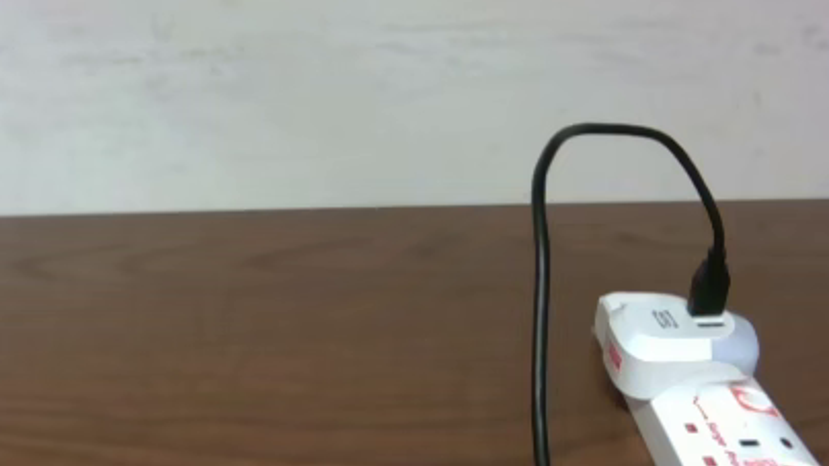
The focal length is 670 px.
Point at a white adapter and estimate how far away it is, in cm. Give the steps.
Pixel: (678, 356)
Edges: (650, 455), (769, 398)
Span in pixels = √((769 - 650)² + (455 - 398)²) = 132 px
Physical span ≈ 6.6 cm
Distance = focal length × physical span / span in pixels = 670 × 6.6 / 132 = 33.5 cm
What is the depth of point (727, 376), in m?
0.325
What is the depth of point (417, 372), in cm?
40.1
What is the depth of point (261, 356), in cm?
42.5
